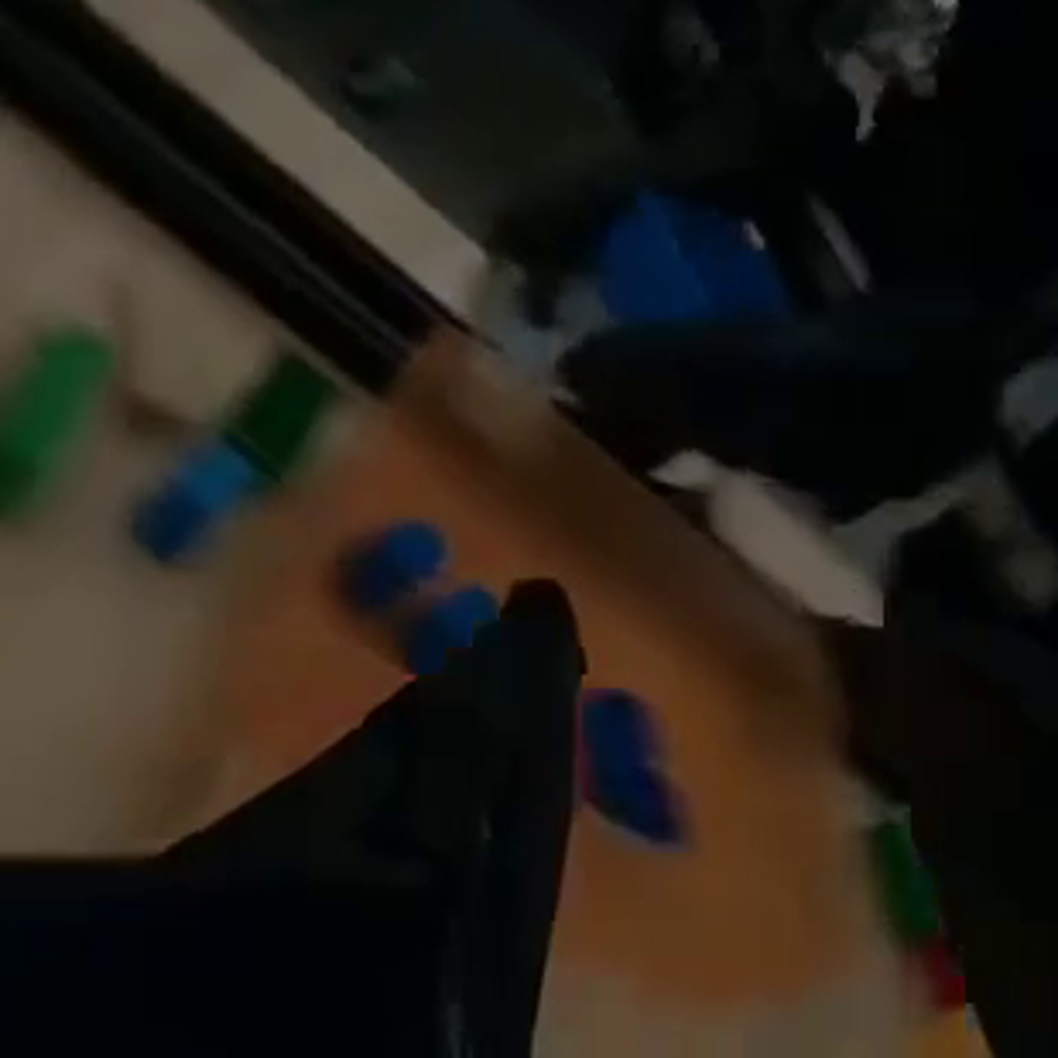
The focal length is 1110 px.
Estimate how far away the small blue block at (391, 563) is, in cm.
43.2
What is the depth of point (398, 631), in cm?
44.7
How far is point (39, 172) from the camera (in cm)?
45.1
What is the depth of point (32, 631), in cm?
33.7
